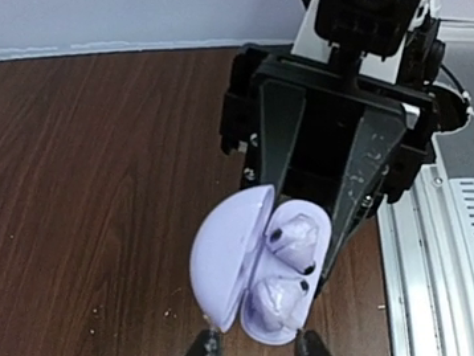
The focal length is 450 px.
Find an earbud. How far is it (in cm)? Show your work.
Location: (293, 240)
Edges: (284, 262), (314, 221)
Span in pixels = √((314 - 284)² + (262 - 221)²) = 51 px
Actual span ≈ 1.5 cm
Distance from the camera = focal length · actual span / span in pixels = 450 · 1.5 / 51 = 13.2 cm
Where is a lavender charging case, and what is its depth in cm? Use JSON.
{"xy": [232, 257], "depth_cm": 12.3}
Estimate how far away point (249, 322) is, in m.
0.128
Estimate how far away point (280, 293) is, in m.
0.125
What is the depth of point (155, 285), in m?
0.407
